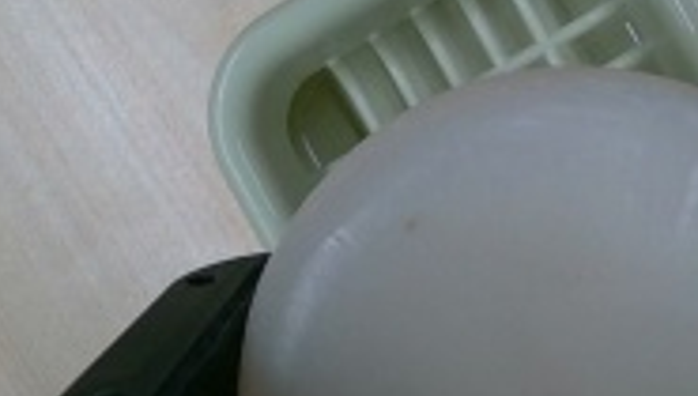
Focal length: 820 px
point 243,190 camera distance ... 5.7 inches
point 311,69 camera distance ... 6.0 inches
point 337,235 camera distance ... 2.9 inches
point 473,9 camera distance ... 5.8 inches
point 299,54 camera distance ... 5.8 inches
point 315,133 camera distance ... 6.4 inches
